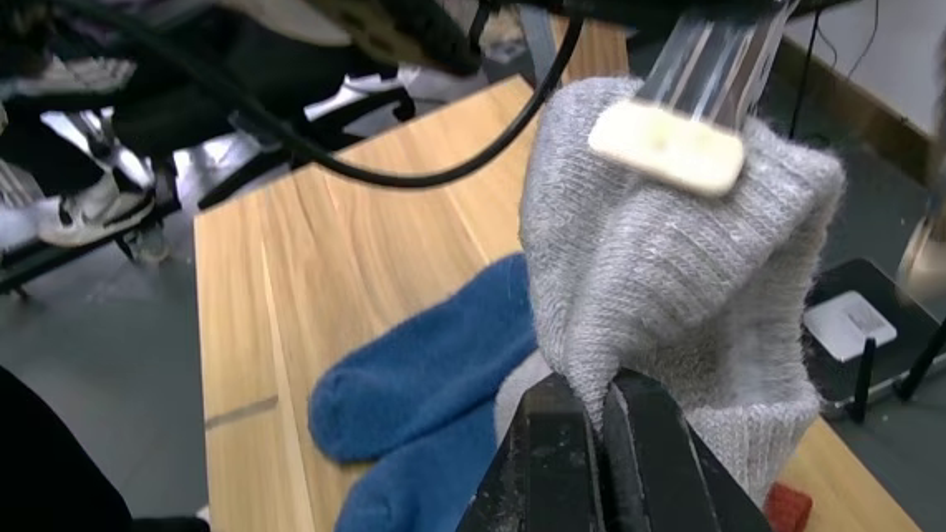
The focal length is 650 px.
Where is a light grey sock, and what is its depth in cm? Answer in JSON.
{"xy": [680, 287], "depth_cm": 8.8}
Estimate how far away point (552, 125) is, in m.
0.101
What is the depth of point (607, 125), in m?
0.094
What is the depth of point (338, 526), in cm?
29.6
